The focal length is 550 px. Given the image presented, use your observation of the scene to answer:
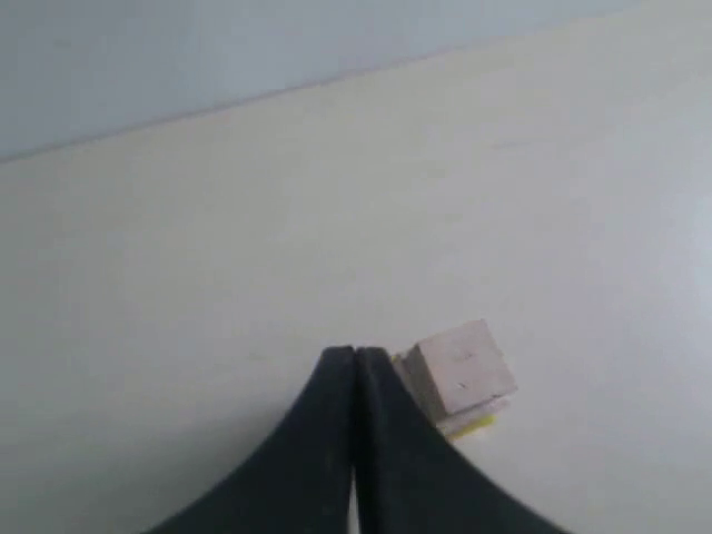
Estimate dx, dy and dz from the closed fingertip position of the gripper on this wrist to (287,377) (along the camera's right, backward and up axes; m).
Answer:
(-0.062, -0.375, -0.090)

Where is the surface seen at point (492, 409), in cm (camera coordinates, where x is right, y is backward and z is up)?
(8.1, -32.1, -9.8)

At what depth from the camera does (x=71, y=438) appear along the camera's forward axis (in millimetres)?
467

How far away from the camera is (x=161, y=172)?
572 millimetres

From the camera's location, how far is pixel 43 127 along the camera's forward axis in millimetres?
548

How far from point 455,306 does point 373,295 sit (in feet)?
0.263

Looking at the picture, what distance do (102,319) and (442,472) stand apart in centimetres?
50.0

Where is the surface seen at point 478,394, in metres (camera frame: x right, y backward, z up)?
(0.062, -0.274, -0.076)

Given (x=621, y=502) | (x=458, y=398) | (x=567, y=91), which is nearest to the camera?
(x=458, y=398)

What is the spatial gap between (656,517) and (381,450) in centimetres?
50.0

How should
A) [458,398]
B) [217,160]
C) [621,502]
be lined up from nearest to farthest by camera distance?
[458,398] → [621,502] → [217,160]

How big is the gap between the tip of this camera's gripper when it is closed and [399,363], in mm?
208

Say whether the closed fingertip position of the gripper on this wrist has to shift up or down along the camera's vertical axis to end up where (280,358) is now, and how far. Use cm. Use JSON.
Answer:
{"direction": "down", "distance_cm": 7.5}

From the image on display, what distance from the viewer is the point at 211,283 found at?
0.527m

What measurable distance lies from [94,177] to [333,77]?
27.7cm

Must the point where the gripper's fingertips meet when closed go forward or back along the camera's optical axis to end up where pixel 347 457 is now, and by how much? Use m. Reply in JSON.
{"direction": "back", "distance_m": 0.033}

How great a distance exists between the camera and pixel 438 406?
0.281 metres

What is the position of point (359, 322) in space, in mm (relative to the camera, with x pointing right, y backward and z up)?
(6, -518, -76)

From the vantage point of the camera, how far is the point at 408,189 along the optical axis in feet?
1.898

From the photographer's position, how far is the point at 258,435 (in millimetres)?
474

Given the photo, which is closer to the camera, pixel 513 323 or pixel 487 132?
pixel 513 323

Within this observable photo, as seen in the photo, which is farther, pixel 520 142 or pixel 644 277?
pixel 520 142

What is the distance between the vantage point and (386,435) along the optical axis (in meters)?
0.082

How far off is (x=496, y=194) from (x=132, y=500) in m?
0.442

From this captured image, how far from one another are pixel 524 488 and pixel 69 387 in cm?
40.1

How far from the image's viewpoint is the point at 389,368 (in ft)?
0.337

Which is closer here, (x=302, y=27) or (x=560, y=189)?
(x=302, y=27)
